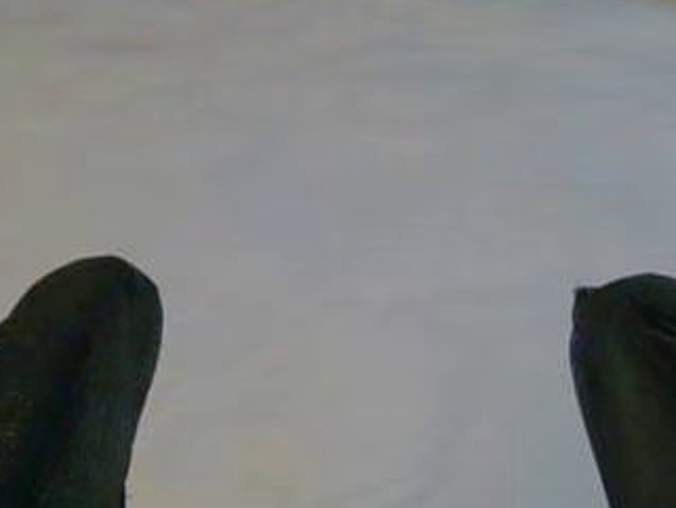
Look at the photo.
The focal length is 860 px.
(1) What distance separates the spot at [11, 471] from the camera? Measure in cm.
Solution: 6.2
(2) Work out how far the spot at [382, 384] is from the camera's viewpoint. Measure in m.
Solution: 0.382
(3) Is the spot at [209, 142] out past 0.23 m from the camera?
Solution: Yes.
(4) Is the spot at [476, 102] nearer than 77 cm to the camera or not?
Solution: Yes.
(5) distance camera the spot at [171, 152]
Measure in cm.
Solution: 56.5
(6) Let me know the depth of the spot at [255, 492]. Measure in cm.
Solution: 33.6
